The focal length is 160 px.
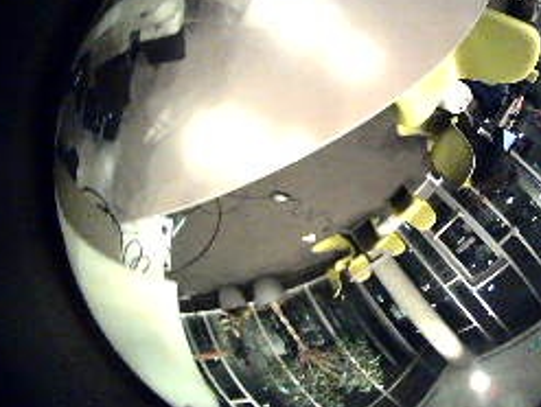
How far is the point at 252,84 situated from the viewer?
0.098 metres

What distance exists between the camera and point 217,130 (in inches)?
4.71

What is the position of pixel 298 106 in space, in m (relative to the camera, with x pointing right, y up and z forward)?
(0.017, 0.075, 0.116)

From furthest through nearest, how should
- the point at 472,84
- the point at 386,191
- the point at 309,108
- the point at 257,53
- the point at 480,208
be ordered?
the point at 480,208, the point at 386,191, the point at 472,84, the point at 309,108, the point at 257,53

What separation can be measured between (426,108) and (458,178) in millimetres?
640

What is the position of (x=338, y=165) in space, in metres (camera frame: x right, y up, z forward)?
(0.549, 0.314, 1.274)

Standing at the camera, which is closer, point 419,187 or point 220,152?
point 220,152

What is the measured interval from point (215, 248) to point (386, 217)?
3.132 meters

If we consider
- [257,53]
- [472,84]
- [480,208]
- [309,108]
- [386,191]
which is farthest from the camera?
[480,208]

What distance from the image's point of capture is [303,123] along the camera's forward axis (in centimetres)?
12.9

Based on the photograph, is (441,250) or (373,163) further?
(441,250)

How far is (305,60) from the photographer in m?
0.087

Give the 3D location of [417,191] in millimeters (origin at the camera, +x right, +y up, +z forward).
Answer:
(2888, 109, 2432)

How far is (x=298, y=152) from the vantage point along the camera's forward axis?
15.2 cm

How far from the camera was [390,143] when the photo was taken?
1197 millimetres

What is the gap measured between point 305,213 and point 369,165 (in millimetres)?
820

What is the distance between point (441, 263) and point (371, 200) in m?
4.131

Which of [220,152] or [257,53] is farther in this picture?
[220,152]

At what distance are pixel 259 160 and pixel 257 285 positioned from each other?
9.714ft

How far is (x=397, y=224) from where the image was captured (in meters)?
2.777

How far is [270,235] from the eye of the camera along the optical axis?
1847 millimetres

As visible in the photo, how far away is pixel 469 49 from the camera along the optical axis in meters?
0.103

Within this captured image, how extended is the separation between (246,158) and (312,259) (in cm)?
308.8
